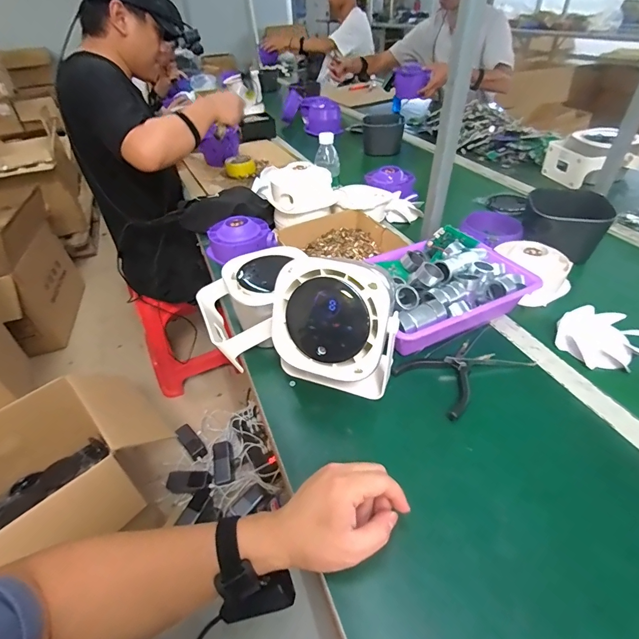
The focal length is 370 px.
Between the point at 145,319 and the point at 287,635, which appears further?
the point at 145,319

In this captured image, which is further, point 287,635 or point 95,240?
point 95,240

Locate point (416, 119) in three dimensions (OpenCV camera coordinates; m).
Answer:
(0.416, -0.857, 1.599)

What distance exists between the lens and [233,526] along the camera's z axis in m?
0.36

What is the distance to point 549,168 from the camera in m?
1.06

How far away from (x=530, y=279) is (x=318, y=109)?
132.3cm

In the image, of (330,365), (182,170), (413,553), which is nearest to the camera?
(413,553)

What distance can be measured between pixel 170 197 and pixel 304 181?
2.038 ft

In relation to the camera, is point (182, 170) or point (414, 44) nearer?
point (182, 170)

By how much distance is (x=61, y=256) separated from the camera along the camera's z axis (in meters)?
1.92

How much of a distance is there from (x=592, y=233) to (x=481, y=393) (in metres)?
0.45

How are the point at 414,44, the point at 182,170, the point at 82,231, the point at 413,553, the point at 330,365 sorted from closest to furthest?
1. the point at 413,553
2. the point at 330,365
3. the point at 182,170
4. the point at 414,44
5. the point at 82,231

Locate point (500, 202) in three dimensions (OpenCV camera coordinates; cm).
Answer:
(48.0, -30.9, 98.9)

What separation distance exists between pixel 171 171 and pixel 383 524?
3.860ft

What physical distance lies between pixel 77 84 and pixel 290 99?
95.3cm

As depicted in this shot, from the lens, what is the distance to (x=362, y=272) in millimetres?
426

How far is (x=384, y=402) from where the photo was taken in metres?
0.52

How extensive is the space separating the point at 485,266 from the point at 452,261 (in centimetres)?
5.1

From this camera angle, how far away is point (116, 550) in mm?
338

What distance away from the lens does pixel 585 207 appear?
2.405 ft

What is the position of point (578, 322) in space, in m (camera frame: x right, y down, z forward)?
(0.406, 0.004, 0.585)

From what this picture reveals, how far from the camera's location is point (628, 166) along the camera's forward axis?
1.00 meters

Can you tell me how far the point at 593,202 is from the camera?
2.387 ft
